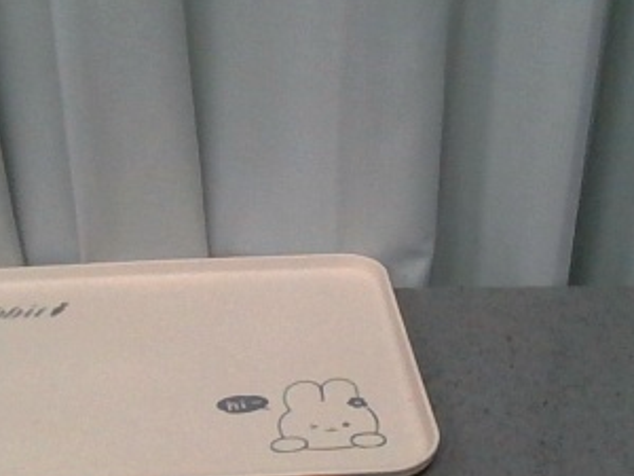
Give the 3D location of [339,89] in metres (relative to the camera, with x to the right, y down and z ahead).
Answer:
(0.016, -0.105, 0.621)

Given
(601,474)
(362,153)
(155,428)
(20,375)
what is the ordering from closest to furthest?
(601,474)
(155,428)
(20,375)
(362,153)

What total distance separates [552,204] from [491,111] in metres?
0.088

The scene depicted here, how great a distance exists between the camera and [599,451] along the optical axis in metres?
0.487

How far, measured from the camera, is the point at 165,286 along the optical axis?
66.2 cm

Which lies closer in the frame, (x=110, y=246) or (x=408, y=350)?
(x=408, y=350)

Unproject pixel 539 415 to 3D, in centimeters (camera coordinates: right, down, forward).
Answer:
(13.9, 11.1, 52.0)

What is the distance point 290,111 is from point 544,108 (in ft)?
0.604

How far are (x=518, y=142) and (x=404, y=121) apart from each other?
0.088 meters

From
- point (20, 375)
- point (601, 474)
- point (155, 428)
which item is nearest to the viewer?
point (601, 474)

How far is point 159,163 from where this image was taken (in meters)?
0.631

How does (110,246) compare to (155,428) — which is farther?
(110,246)

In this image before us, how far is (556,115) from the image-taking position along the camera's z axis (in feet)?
2.064

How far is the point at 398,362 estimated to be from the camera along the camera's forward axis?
56.5 centimetres

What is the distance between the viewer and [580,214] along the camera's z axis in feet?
2.281

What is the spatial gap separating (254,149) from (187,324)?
0.461ft

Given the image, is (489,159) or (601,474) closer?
(601,474)

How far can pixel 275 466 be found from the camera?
0.472m

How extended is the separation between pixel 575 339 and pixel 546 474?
0.156 meters

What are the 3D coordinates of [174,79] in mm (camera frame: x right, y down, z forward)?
(-100, -110, 603)

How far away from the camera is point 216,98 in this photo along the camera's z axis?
622 mm

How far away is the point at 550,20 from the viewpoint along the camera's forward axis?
602mm

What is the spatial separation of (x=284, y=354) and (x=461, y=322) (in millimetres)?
138
